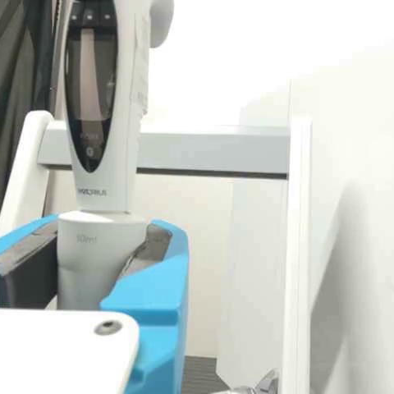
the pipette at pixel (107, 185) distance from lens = 11.8 centimetres
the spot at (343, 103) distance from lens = 37.3 centimetres
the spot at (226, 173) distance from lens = 34.4 centimetres
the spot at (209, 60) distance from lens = 105.2 centimetres
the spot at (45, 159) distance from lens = 37.8 centimetres
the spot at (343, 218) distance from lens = 35.6 centimetres
